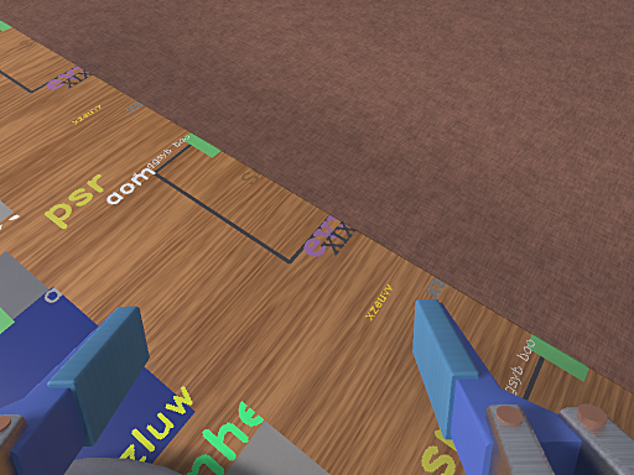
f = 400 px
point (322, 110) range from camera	1.48m
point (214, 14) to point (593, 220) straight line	1.72m
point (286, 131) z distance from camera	1.42m
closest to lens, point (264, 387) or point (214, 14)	point (264, 387)
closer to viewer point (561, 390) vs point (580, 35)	point (561, 390)
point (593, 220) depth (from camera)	1.23m
